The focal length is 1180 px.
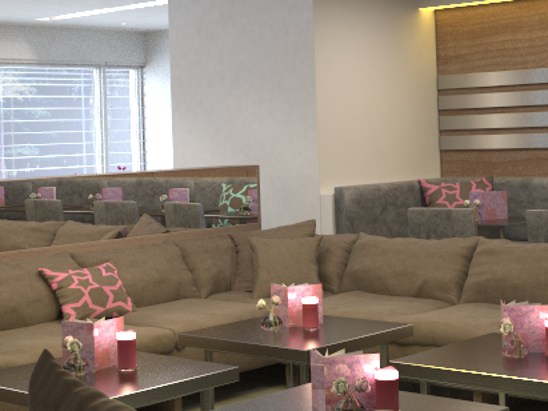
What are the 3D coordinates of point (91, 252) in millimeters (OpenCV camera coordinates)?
(-847, 217, 5482)

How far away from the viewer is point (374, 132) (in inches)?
292

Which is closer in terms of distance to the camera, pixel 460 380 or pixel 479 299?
pixel 460 380

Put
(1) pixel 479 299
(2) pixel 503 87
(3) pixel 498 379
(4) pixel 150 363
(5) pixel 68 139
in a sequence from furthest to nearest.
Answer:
(5) pixel 68 139 → (2) pixel 503 87 → (1) pixel 479 299 → (4) pixel 150 363 → (3) pixel 498 379

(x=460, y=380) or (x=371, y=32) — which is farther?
(x=371, y=32)

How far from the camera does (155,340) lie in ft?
16.1

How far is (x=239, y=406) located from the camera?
11.2 feet

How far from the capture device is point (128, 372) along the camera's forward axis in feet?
12.9

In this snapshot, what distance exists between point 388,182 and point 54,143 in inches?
285

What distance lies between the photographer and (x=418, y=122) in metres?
7.78

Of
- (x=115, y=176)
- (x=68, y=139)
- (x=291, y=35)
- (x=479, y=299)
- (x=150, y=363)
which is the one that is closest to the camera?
(x=150, y=363)

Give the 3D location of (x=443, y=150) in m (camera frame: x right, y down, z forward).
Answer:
(1.14, -0.38, 7.96)

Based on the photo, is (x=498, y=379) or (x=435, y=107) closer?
(x=498, y=379)

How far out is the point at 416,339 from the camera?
494 cm

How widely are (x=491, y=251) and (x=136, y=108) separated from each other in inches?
389

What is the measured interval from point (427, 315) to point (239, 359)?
87 centimetres

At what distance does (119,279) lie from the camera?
536 centimetres

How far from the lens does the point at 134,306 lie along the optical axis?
5.35 meters

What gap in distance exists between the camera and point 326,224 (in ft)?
23.0

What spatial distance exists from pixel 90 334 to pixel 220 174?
2518 millimetres

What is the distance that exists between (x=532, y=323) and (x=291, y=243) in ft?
6.25

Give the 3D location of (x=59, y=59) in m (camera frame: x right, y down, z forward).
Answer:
(-2.50, -1.70, 13.60)

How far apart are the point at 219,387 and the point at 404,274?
1018mm
